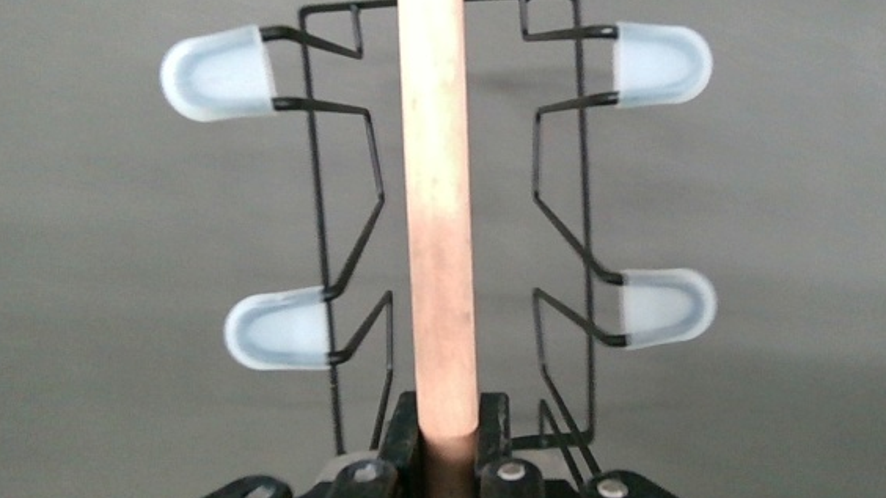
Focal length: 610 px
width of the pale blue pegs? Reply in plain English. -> From the image, the width of the pale blue pegs is estimated at 0.03m.
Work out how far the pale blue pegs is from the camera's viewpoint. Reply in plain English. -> The scene depth at the pale blue pegs is 0.14m.
